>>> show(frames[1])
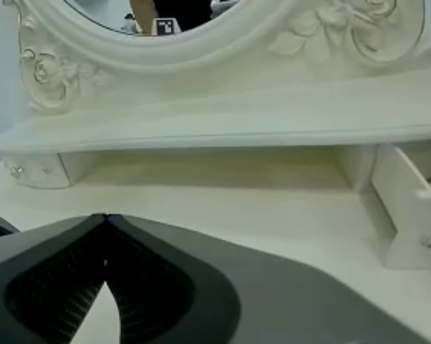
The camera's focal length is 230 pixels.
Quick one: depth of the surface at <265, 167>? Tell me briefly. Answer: 33.4cm from the camera.
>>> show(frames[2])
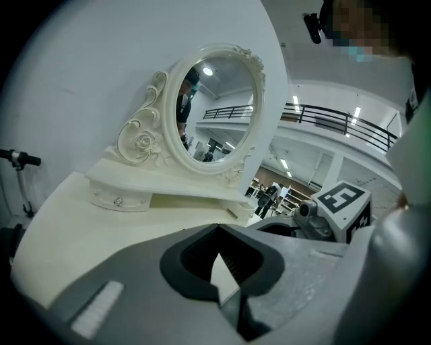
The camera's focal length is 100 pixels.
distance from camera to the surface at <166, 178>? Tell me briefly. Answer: 35.8cm.
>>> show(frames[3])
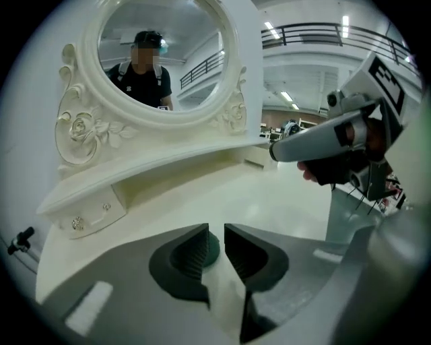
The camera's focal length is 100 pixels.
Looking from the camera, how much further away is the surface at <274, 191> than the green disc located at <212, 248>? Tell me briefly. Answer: Close to 12.2cm.
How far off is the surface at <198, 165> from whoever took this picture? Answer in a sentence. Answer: I'd say 36.5cm.
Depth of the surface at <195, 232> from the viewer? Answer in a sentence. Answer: It's 8.5cm away.
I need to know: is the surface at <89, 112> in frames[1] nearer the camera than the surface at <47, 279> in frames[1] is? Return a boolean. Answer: false
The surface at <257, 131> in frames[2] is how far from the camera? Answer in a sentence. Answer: It's about 58.0cm away.
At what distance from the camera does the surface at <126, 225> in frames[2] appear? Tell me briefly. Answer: 18.7cm, roughly.
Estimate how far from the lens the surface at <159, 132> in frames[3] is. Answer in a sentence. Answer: Its depth is about 24.5cm.
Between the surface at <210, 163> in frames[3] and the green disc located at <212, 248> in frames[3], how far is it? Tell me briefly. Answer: Close to 30.6cm.
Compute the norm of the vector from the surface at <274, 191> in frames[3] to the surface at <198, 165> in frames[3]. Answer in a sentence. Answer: My estimate is 25.8cm.
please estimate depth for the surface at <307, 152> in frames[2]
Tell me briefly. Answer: 241.5cm or so.
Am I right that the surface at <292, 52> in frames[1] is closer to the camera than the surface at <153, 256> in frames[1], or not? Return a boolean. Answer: false
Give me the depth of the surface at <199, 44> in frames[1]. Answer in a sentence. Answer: It's about 27.0cm away.
